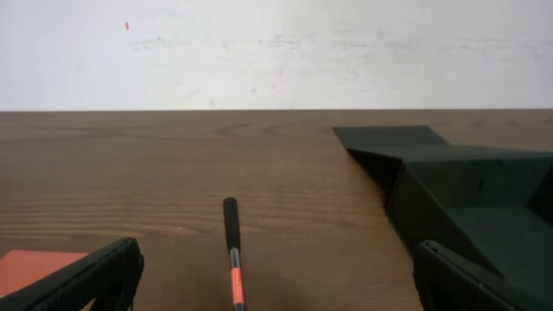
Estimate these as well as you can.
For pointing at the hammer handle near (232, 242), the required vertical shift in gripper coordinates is down.
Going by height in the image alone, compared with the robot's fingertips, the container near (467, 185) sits higher.
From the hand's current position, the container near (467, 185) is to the right.
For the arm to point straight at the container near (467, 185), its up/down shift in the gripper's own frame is 11 cm down.
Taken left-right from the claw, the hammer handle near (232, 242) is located 5 cm to the left.
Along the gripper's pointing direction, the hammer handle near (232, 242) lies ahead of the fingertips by 16 cm.
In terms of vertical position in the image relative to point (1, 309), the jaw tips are further up.
